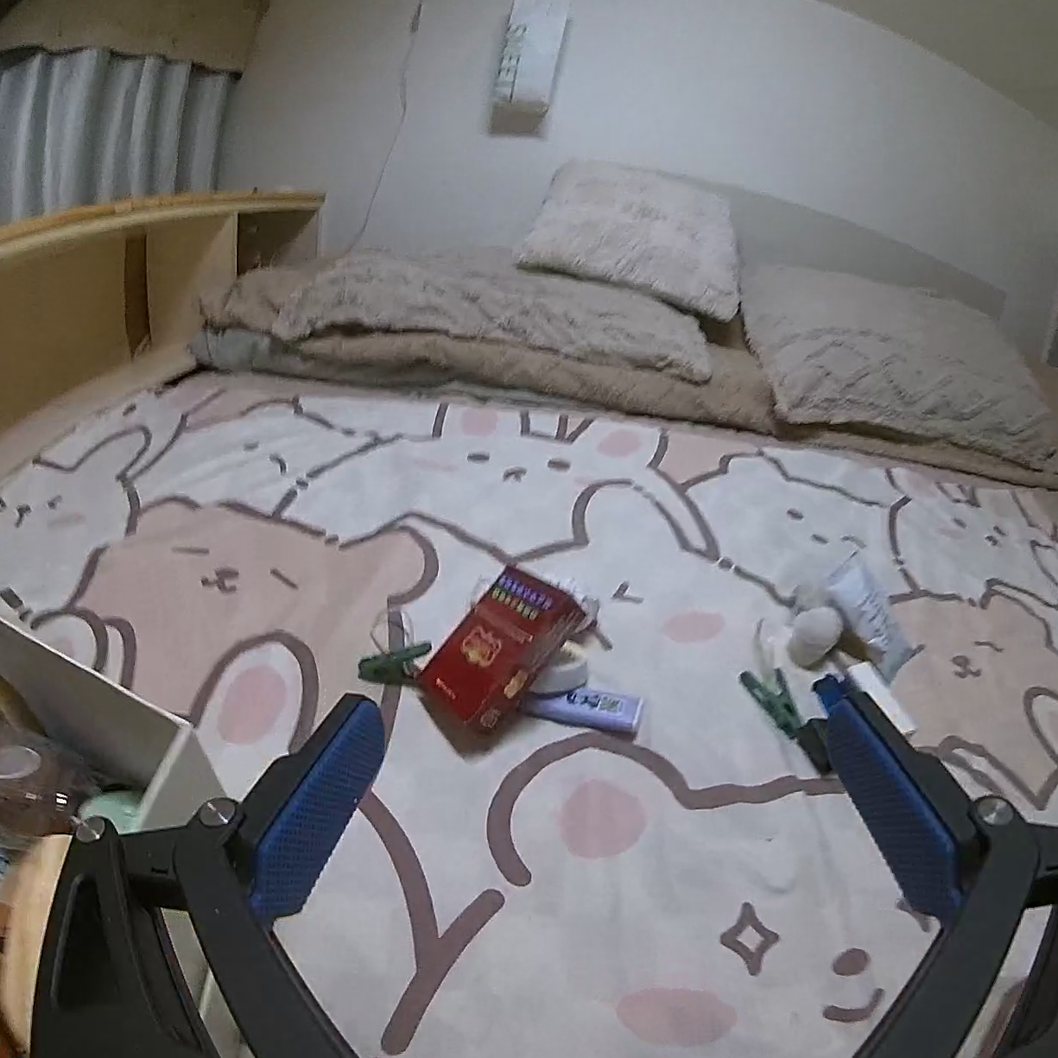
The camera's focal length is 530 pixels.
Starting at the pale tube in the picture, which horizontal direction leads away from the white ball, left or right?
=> left
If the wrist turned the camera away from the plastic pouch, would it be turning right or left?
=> left
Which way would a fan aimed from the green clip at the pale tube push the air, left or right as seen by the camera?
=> right
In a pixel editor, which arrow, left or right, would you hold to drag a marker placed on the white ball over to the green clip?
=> left
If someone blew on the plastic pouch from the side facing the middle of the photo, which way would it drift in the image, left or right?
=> right
